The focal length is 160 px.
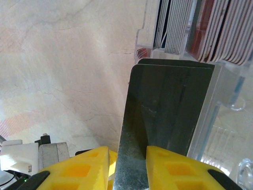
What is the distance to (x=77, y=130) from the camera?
26.7 cm

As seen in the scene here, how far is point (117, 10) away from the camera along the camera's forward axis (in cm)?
17.1

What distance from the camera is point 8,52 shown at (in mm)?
325

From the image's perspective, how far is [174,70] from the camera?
77mm

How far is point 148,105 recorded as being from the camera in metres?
0.083

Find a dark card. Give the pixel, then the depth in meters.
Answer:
(170, 103), 0.083 meters

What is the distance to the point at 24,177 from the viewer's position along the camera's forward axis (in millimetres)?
428

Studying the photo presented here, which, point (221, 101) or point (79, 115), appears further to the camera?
point (79, 115)

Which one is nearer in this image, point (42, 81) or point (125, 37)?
point (125, 37)

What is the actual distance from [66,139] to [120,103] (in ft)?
0.519

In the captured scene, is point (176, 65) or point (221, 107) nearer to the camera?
point (176, 65)

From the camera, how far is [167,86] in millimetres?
80

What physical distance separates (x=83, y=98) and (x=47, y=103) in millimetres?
102

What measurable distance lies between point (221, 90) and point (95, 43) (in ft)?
0.496

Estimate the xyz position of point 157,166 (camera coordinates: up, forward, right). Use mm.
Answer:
(-31, 67, 14)

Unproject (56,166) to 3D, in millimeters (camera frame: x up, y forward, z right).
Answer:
(-31, 68, -30)

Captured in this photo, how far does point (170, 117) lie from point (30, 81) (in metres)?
0.312

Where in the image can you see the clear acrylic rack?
(225, 99)

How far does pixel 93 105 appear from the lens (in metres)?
0.231
